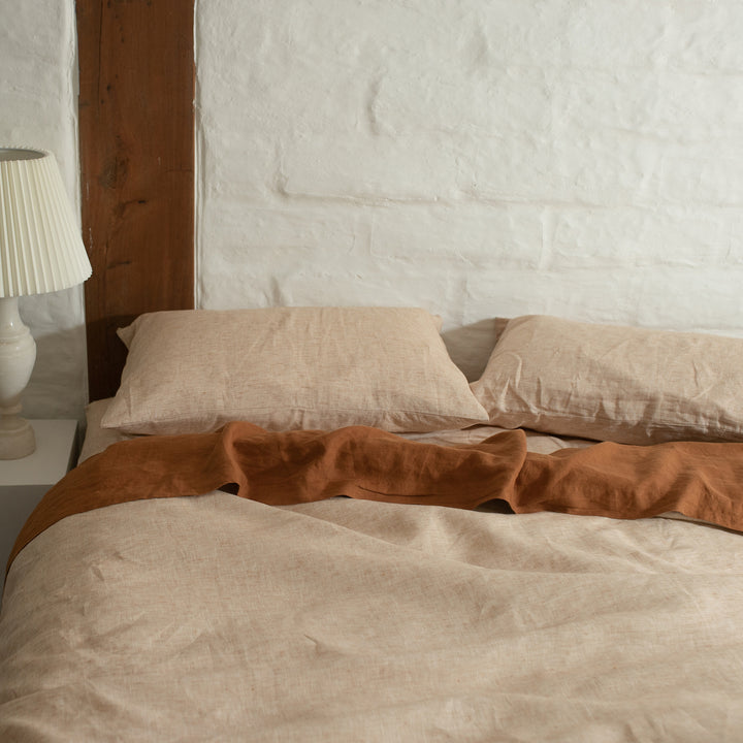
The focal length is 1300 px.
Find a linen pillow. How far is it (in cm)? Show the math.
Location: (290, 369)
Edge pixels: (123, 373), (463, 376)
Size in pixels = sqrt((463 - 123)^2 + (376 - 373)^2) = 340 px
Physical size: about 65.0 cm
Depth = focal length * physical size / size in pixels = 1300 * 65.0 / 340 = 248.5 cm
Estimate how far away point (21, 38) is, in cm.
256.3
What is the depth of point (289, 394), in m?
2.452
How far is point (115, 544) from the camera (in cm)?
207.6
